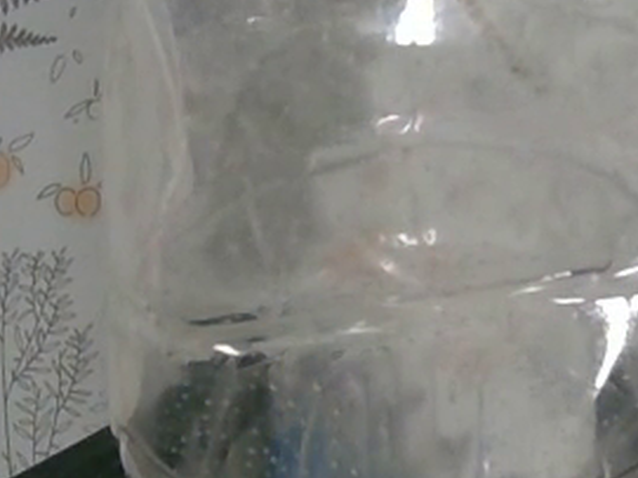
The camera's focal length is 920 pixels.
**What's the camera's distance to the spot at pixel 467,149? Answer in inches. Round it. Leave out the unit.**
11

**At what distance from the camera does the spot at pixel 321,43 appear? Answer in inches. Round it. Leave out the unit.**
12

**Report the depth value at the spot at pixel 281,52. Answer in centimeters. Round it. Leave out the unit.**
31

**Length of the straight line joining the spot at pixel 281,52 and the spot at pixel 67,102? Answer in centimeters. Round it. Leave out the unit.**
8

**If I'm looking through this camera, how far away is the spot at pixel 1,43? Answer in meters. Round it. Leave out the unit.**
0.34

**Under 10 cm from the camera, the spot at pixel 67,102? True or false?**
false

